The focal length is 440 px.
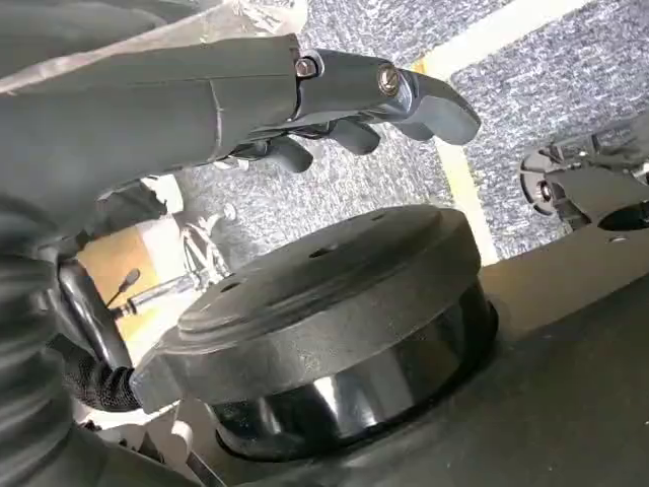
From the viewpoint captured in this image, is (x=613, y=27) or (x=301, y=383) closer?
(x=301, y=383)

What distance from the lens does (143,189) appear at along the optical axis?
1.586 m

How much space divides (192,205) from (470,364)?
153.9 cm

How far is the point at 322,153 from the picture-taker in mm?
971

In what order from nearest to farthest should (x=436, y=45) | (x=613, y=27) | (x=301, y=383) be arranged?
(x=301, y=383) → (x=613, y=27) → (x=436, y=45)

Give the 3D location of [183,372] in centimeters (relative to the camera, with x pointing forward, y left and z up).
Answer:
(13.0, 4.1, -3.8)

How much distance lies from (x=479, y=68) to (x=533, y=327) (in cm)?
59.8

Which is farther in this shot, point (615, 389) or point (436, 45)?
point (436, 45)

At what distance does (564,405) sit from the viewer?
129mm

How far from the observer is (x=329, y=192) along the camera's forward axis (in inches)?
39.71

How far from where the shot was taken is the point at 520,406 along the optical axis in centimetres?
12.3

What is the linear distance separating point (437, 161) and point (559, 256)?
1.925ft

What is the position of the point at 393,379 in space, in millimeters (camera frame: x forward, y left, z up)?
(118, -19, -37)

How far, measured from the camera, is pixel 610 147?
52.4cm

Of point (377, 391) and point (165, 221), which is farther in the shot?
point (165, 221)

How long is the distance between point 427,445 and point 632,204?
199 millimetres

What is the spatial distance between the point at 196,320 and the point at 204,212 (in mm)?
1437

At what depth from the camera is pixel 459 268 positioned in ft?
0.418

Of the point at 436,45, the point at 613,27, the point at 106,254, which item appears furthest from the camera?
the point at 106,254

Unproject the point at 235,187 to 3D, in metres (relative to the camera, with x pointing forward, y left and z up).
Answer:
(1.308, 0.260, 0.167)

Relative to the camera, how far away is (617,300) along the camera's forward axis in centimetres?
13.9

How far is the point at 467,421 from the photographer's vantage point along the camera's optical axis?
11.8 centimetres
